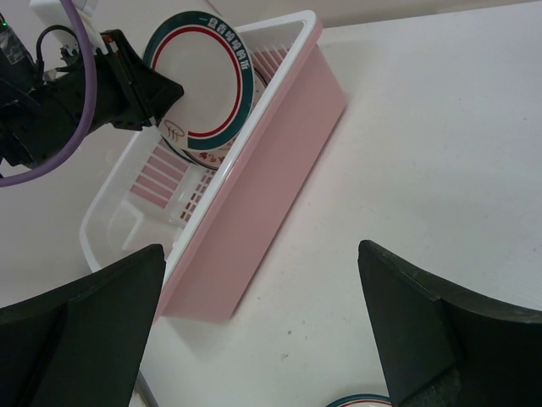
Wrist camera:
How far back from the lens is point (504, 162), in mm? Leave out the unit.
334
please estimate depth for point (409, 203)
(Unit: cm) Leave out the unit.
37.8
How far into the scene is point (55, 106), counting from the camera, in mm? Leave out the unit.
291
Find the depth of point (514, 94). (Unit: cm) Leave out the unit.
35.8
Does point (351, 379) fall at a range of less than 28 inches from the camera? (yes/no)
Yes
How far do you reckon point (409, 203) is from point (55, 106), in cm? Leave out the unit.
36.7
